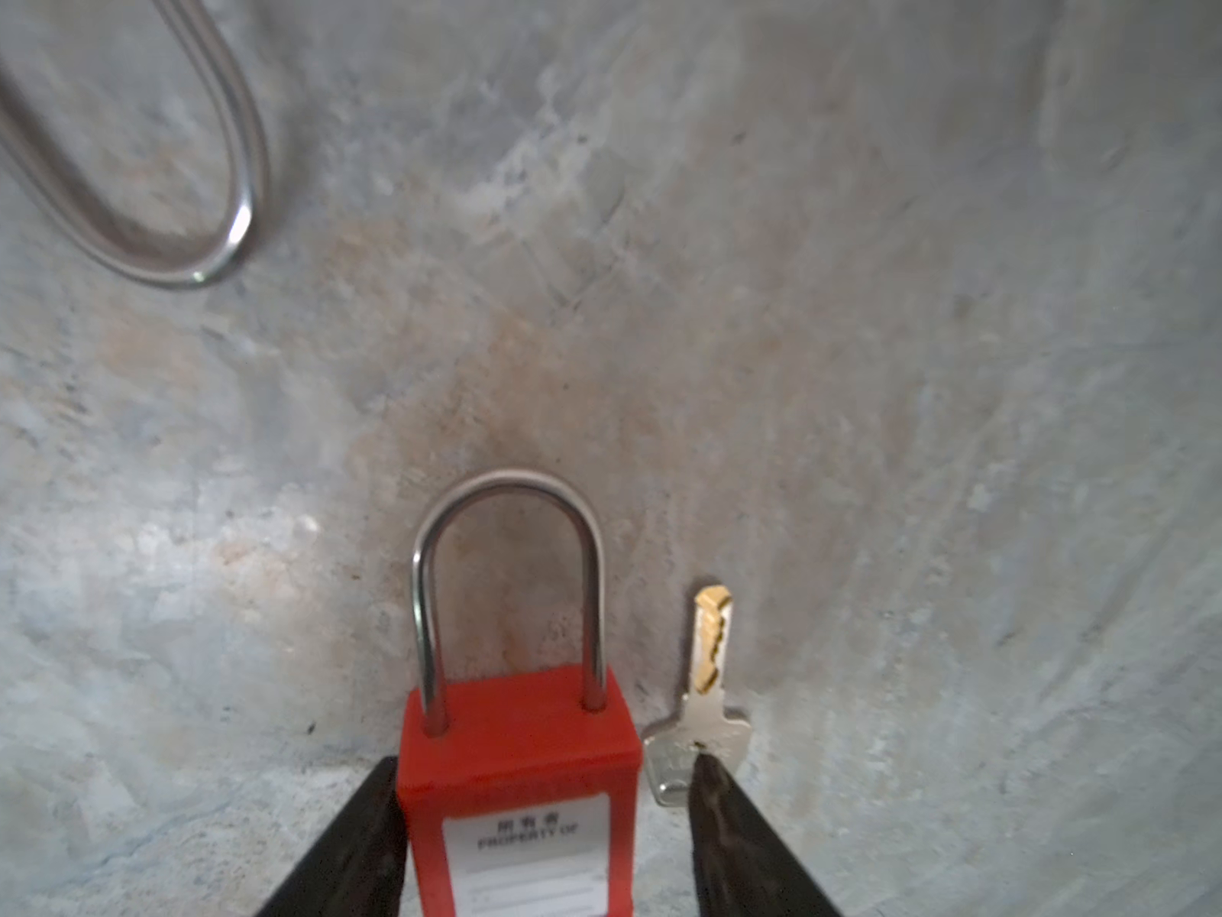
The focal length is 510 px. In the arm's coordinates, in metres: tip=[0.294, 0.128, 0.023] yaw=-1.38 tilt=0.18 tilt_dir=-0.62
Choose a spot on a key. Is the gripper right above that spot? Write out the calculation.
Key: pixel (702, 697)
Spot straight below the gripper: (530, 790)
Error right in the picture ≈ 0.037 m
Error up in the picture ≈ 0.006 m
Picture right, in the arm's axes = (cos(yaw), sin(yaw)) = (cos(-1.38), sin(-1.38)) = (0.190, -0.982)
Picture up, in the arm's axes = (-sin(yaw), cos(yaw)) = (0.982, 0.190)
Move = error right * picture right + error up * picture up = 0.037 * (0.190, -0.982) + 0.006 * (0.982, 0.190) = (0.013, -0.035) m
New position = tip + move = (0.294, 0.128) + (0.013, -0.035) = (0.307, 0.093) m
Distance to move = sqrt(0.013^2 + (-0.035)^2) = 0.037 m
Lined up (within 0.02 m)? 0.037 >= 0.02, so no
